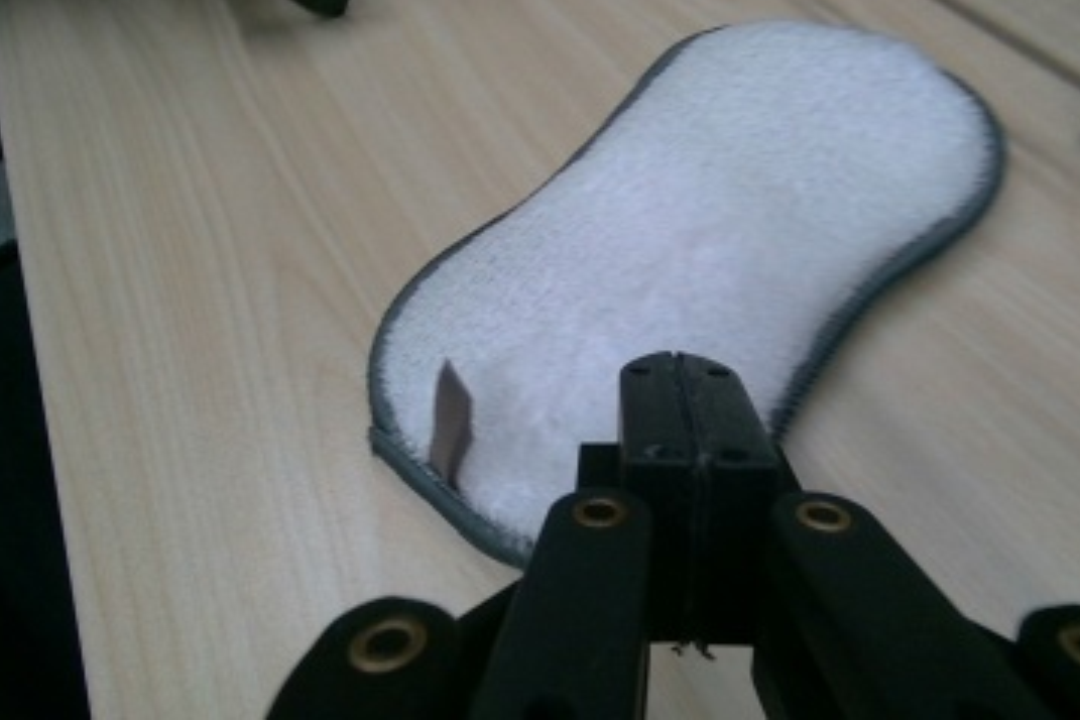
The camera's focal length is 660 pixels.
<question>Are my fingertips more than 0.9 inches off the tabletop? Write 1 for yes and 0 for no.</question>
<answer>1</answer>
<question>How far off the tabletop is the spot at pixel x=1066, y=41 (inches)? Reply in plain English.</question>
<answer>Its height is 0.0 inches.</answer>
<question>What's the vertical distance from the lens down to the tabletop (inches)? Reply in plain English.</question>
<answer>The camera is at 5.5 inches.</answer>
